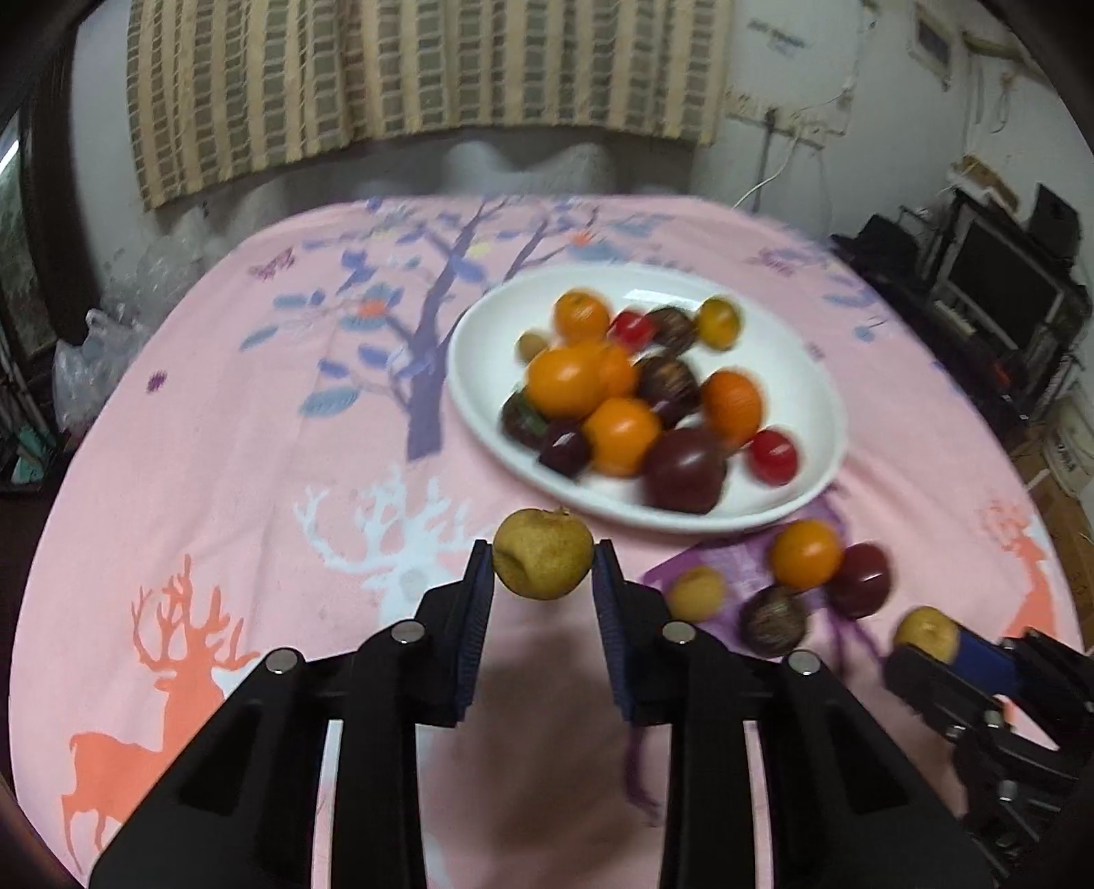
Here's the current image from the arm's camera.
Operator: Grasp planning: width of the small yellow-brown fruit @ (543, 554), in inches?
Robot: Somewhere near 1 in.
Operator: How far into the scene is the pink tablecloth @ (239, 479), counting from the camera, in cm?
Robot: Its depth is about 21 cm.
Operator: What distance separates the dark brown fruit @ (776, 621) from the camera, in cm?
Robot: 16 cm from the camera.
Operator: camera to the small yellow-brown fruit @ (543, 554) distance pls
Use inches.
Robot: Roughly 4 in.
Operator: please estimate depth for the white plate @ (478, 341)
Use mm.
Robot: The white plate @ (478, 341) sits about 266 mm away.
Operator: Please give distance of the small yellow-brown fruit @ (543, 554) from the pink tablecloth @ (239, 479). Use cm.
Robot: Just about 21 cm.
